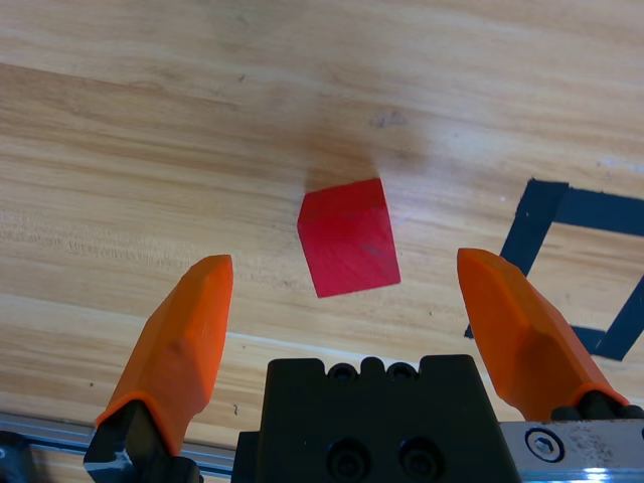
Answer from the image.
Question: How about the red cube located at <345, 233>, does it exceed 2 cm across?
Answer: yes

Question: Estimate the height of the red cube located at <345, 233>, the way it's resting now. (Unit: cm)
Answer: I'd say 4.2 cm.

